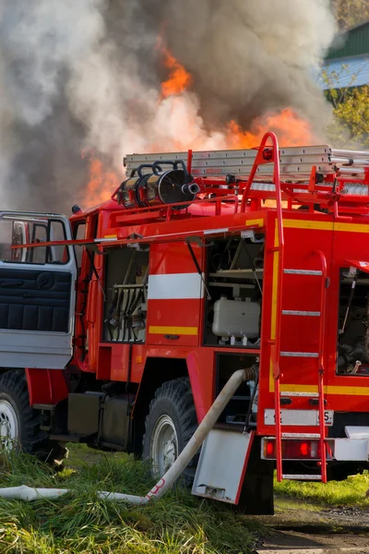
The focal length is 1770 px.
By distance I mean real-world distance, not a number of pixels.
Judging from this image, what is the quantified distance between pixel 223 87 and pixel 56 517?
19218 millimetres

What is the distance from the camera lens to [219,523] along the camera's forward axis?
1328cm

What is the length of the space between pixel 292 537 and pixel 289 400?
71.4 inches

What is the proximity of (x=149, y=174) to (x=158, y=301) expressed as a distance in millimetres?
1879

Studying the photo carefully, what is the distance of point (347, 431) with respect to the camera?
13.5m

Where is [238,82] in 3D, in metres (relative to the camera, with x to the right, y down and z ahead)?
(0.95, -3.43, 31.33)

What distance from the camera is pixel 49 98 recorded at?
106 feet

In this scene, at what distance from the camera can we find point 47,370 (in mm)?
19612

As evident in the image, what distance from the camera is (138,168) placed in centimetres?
1808

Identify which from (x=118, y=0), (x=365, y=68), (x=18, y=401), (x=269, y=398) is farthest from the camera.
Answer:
(x=365, y=68)

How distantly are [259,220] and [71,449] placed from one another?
992cm

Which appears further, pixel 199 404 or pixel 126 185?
pixel 126 185

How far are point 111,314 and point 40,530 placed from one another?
238 inches

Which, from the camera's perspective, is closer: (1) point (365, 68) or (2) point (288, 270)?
(2) point (288, 270)

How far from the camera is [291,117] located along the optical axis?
96.1 ft

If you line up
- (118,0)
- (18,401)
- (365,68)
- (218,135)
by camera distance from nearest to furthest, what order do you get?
(18,401), (218,135), (118,0), (365,68)

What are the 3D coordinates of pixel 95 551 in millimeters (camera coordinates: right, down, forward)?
(-576, 1776, 11483)

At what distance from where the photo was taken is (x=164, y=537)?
12.1 m

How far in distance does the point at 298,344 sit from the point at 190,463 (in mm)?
1802

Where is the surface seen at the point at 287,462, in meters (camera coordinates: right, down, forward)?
(0.81, 1.46, 13.96)

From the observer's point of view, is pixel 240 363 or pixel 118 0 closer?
pixel 240 363

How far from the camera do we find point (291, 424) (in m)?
13.0

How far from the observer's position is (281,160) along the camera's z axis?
617 inches
